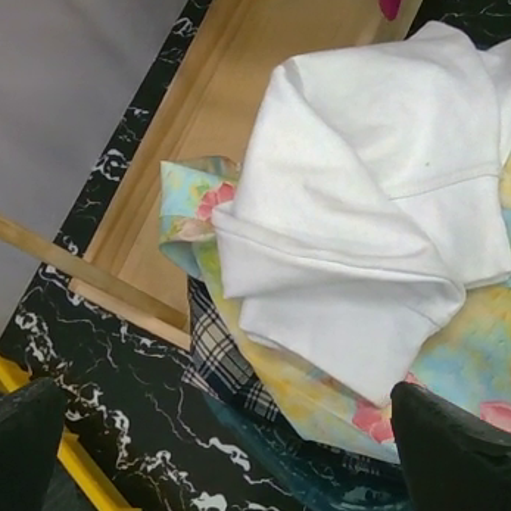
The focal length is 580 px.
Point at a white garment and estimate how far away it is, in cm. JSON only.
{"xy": [361, 224], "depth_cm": 32.7}
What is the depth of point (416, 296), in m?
0.33
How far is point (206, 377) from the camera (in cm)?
46.4
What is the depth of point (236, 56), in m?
0.70
